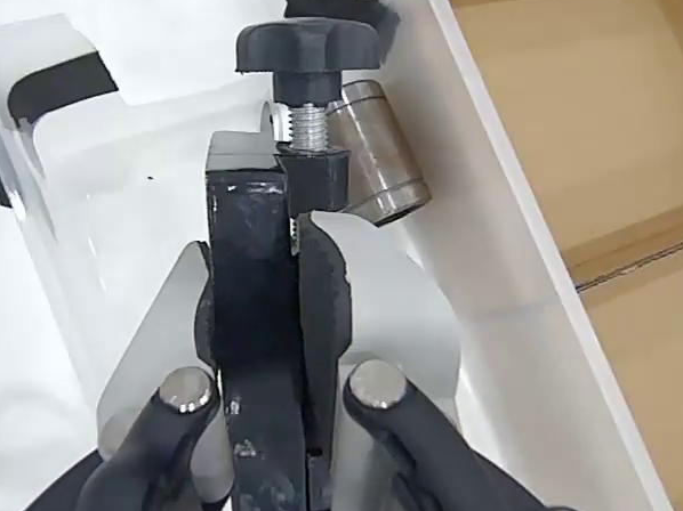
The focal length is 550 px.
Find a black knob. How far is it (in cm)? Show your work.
Location: (308, 46)
Opposite edges: (309, 18), (309, 102)
Size in the image = 102 - 18 = 84 px
Real size ≈ 1.9 cm
Distance from the camera = focal length · real size / size in the image = 550 · 1.9 / 84 = 12.4 cm
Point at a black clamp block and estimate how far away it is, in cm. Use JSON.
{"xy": [263, 361], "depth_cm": 12.1}
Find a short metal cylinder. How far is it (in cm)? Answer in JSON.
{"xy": [383, 165], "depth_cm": 27.2}
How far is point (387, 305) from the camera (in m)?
0.102
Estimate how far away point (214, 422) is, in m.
0.088
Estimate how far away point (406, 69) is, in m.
0.286
